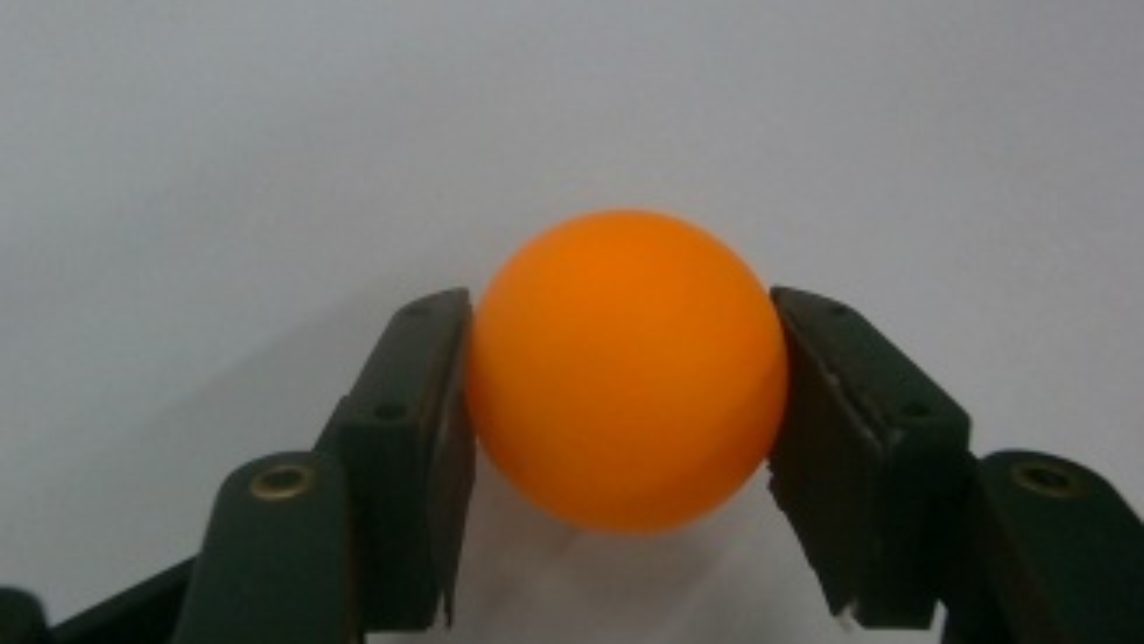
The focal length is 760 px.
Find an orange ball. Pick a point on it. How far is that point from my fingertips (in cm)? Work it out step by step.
Where the fingertips would meet: at (611, 355), depth: about 11.4 cm
Orange ball: at (624, 386), depth: about 6.9 cm
Ahead = object depth - fingertip depth = 6.9 - 11.4 = -4.5 cm
Right of the fingertips: about -0.3 cm
Down from the fingertips: about 0.0 cm
Straight-line distance = sqrt(ahead^2 + right^2 + down^2) = sqrt((-4.5)^2 + (-0.3)^2 + 0.0^2) = 4.5 cm
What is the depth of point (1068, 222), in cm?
18.1
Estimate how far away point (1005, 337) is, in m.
0.16
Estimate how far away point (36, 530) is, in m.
0.10
